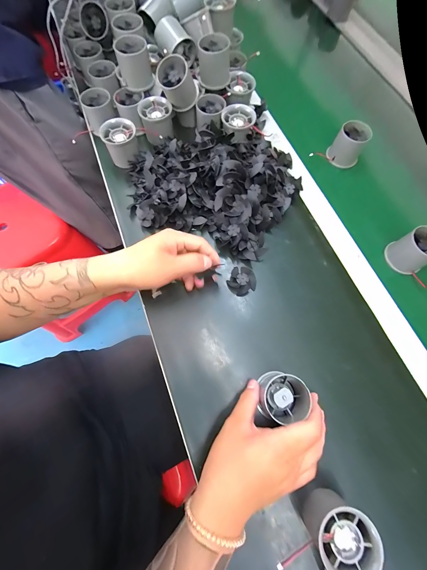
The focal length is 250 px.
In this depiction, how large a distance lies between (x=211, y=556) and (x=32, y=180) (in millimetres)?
731

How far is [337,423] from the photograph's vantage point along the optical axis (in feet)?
1.13

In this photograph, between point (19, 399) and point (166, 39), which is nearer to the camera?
point (19, 399)

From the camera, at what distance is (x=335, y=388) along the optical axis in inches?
14.16

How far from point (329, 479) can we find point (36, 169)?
0.78 metres

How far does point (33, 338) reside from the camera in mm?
931

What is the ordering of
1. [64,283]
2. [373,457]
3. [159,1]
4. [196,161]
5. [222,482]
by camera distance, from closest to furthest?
[222,482] < [64,283] < [373,457] < [196,161] < [159,1]

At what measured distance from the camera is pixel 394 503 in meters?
0.29

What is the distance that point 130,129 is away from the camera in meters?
0.40

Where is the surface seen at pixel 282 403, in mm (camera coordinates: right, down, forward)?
(78, 134, 277)

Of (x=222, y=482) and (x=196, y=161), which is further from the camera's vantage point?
(x=196, y=161)

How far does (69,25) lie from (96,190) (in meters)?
0.31

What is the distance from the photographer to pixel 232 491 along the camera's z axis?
0.23 m

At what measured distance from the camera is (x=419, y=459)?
29.0 cm

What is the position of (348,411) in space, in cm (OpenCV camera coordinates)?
(19.0, 17.7, 34.5)

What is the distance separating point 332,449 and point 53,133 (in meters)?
0.71

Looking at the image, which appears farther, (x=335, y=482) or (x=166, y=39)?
(x=166, y=39)

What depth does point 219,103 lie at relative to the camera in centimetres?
42.1

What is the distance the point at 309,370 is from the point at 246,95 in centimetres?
48.2

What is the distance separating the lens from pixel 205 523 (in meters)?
0.22

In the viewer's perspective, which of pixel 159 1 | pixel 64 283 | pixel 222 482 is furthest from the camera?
pixel 159 1

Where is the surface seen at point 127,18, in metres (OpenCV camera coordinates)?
(-0.144, -0.447, 0.412)

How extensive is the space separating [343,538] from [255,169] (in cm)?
43.8
